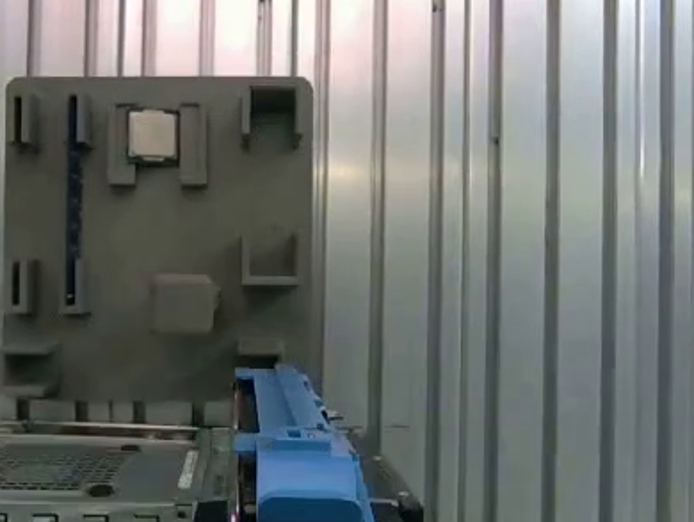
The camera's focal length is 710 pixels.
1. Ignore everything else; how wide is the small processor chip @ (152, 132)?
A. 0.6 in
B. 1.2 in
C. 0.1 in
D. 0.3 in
B
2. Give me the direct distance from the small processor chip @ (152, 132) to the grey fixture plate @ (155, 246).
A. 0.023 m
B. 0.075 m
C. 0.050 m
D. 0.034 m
B
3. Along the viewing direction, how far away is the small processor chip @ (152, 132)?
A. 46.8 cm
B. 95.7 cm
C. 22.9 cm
A
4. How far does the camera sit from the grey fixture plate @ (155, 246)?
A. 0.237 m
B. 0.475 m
B
